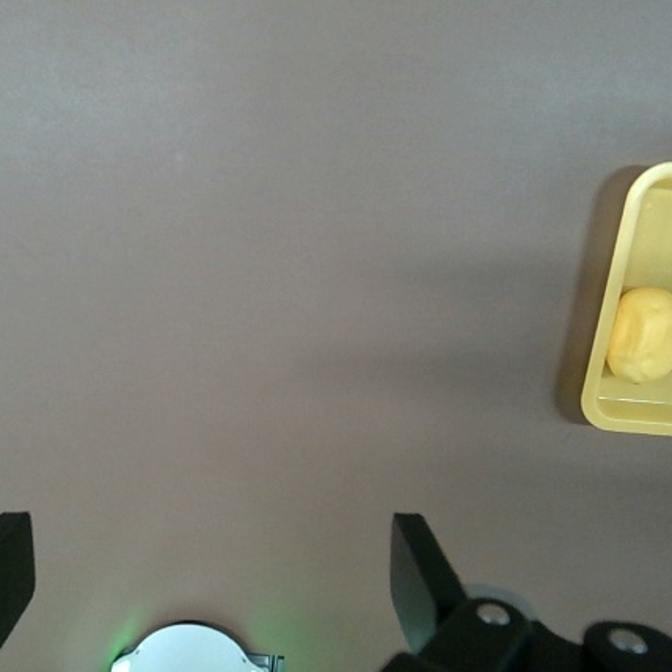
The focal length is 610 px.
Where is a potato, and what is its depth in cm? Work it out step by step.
Location: (649, 333)
Edge pixels: (636, 383), (660, 287)
Span in pixels = √((660 - 636)² + (383 - 287)²) = 99 px
Physical span ≈ 9.3 cm
Distance = focal length × physical span / span in pixels = 610 × 9.3 / 99 = 57.3 cm
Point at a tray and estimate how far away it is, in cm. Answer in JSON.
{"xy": [671, 415], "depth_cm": 61.0}
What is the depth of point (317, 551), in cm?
67.3
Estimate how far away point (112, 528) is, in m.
0.68
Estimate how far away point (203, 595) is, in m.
0.69
